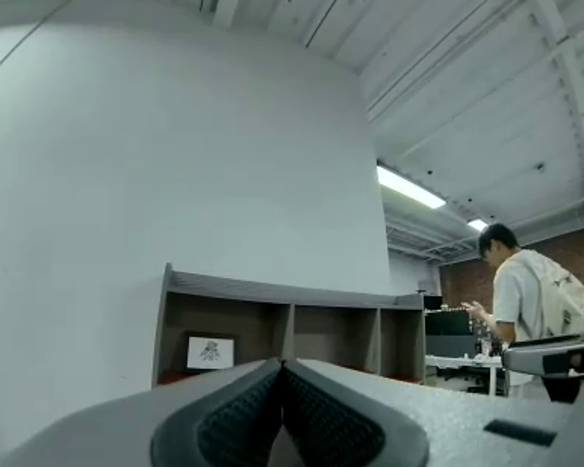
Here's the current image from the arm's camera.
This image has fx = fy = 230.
The spot at pixel (369, 296) is at a depth of 32 in.
The spot at pixel (419, 218) is at a depth of 143 in.
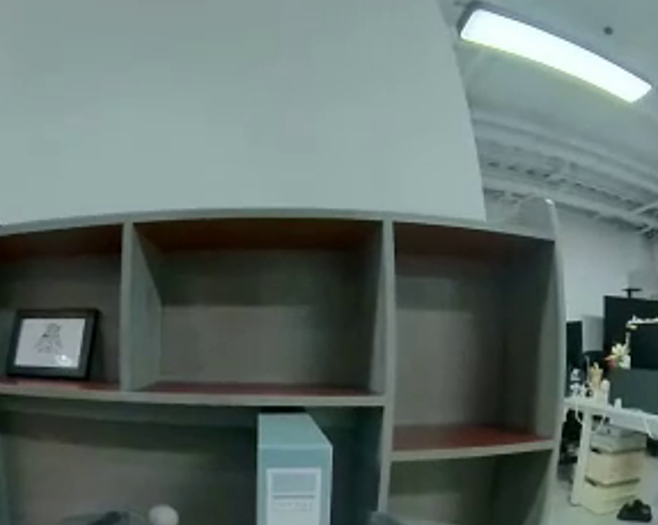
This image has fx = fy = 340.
The spot at pixel (228, 182) is at a depth of 22 in.
The spot at pixel (42, 516) is at a depth of 13 in.
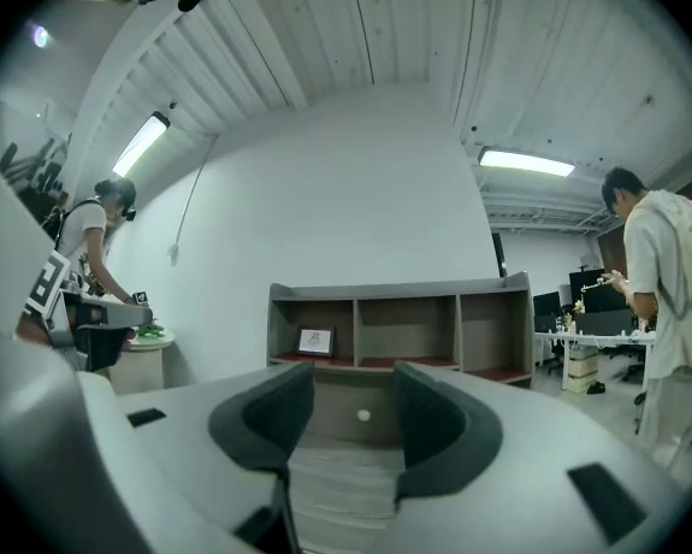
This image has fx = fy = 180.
The spot at pixel (495, 359) is at a depth of 20 in.
The spot at pixel (216, 373) is at a depth of 30 in.
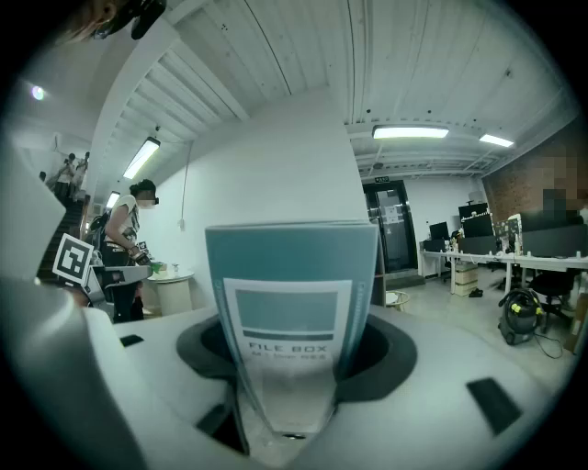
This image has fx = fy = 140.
The spot at pixel (214, 180) is at a depth of 51 in.
The spot at pixel (197, 251) is at a depth of 51 in.
